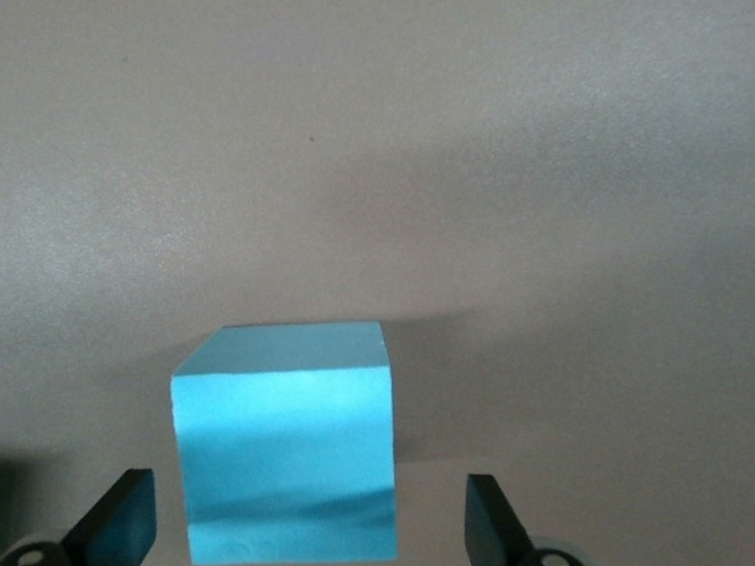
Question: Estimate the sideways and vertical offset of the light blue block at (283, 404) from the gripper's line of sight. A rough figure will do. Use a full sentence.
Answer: Along its own axes, the gripper should go toward the light blue block at (283, 404) by 6 millimeters to the left and 35 millimeters up.

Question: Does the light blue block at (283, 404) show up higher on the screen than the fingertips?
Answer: Yes.

